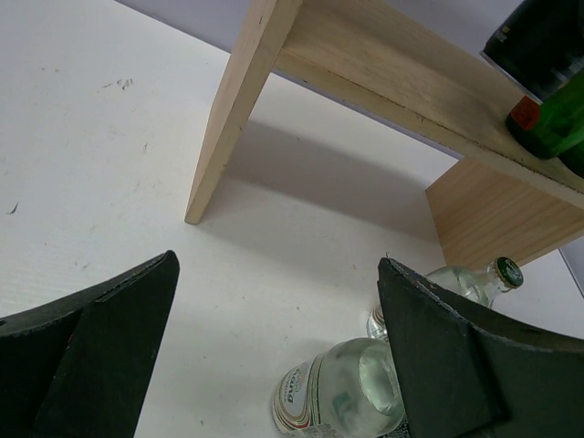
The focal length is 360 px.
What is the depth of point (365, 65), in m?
0.272
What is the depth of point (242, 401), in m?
0.305
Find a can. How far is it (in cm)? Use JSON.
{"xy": [536, 47], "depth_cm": 20.8}
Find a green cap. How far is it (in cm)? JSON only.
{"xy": [507, 269], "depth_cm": 29.0}
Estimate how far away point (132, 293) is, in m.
0.109
